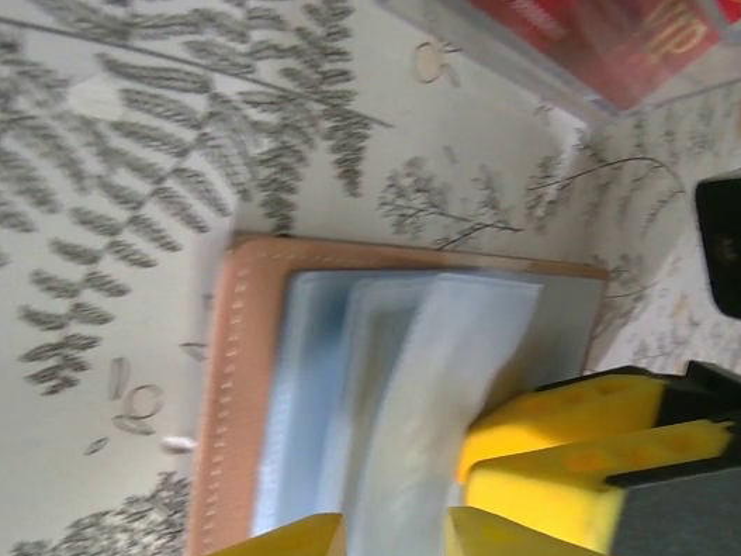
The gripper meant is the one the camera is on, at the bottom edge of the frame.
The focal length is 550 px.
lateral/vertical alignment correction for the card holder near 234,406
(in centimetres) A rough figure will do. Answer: Left: 3 cm, then up: 1 cm.
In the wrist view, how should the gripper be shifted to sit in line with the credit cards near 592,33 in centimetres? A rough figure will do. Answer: Right: 5 cm, then up: 8 cm.
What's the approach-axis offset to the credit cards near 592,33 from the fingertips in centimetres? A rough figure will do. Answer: 7 cm.
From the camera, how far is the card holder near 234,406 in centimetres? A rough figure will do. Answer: 10 cm.
